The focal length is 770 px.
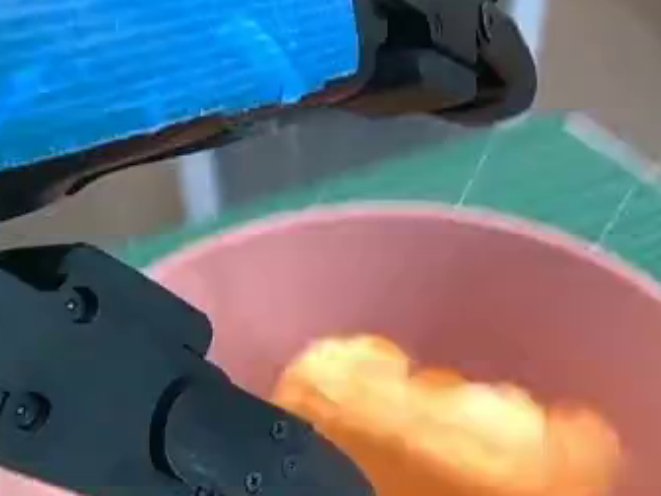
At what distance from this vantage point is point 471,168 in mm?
460

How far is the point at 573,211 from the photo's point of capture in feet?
1.367

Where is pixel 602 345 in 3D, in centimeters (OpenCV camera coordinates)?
(8.5, 3.0, 23.5)

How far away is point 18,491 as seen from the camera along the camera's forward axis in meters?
0.184

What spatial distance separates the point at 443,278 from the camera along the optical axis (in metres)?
0.262

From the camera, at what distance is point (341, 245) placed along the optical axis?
260mm

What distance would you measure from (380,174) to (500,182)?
0.230 ft

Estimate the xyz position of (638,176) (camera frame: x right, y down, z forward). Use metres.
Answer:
(0.179, -0.042, 0.442)

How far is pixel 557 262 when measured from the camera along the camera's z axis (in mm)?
241

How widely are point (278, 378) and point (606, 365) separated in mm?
105

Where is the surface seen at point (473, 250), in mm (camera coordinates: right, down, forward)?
(48, 1, 255)

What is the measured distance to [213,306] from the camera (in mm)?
246

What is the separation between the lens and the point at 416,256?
0.262 metres

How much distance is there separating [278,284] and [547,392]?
0.096 m

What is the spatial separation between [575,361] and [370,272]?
7.4 cm

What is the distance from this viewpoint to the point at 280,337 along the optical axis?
0.852 ft
